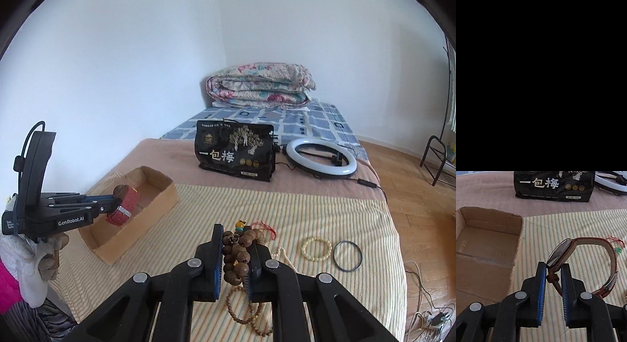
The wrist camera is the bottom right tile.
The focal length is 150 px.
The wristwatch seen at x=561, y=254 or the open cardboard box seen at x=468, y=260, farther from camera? The open cardboard box is further.
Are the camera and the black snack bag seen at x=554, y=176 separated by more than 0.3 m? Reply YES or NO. YES
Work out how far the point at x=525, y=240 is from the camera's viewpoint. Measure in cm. 33.5 cm, roughly.
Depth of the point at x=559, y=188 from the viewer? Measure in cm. About 38.7 cm from the camera.
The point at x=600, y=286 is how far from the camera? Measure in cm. It's roughly 28.4 cm from the lens.
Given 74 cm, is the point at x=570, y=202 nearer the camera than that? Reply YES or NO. YES
